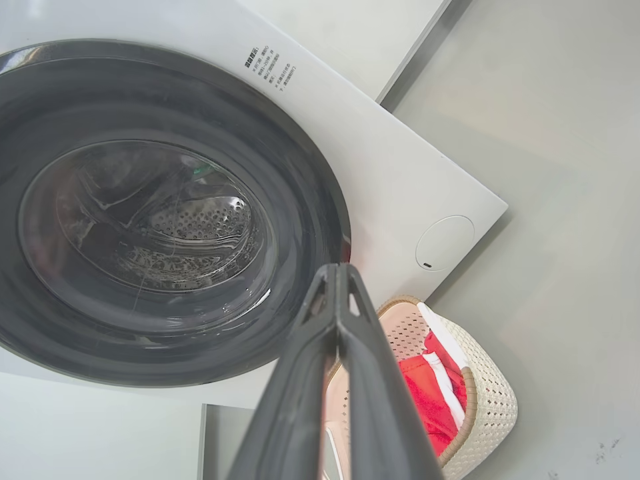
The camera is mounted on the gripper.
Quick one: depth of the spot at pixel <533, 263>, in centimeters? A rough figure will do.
around 44 cm
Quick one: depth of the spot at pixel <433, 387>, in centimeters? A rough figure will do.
around 45 cm
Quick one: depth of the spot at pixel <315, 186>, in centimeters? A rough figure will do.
around 41 cm
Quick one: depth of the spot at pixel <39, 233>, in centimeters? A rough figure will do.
around 41 cm
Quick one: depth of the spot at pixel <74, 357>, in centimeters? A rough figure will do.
around 48 cm
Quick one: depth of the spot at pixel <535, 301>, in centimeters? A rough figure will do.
around 41 cm
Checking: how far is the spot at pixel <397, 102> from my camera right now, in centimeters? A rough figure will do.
around 109 cm
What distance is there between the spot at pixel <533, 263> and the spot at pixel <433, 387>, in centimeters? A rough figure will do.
around 23 cm
